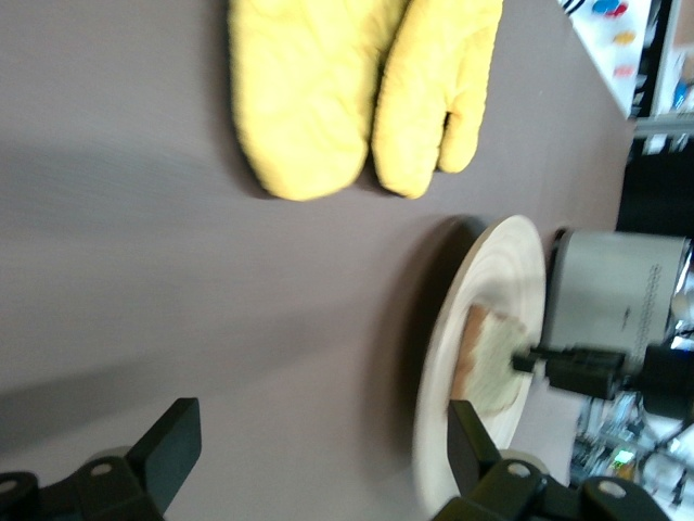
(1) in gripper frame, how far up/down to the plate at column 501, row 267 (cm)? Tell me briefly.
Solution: Go 3.8 centimeters up.
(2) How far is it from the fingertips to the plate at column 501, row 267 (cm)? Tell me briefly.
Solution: That's about 29.9 centimeters.
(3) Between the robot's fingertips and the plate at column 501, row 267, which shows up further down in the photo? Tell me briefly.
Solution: The robot's fingertips are further down in the photo.
